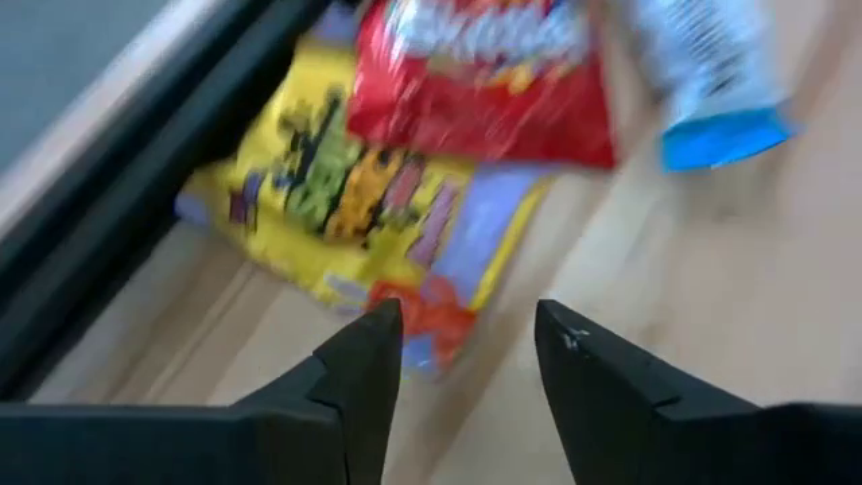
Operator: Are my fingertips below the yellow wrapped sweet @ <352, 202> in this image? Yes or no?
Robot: Yes.
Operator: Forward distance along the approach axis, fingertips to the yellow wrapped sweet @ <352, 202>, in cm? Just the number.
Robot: 1.4
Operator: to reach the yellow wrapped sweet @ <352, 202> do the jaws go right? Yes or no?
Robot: No.
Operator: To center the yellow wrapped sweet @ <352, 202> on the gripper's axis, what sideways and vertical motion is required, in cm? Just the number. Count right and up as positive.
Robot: -3.1, 2.7
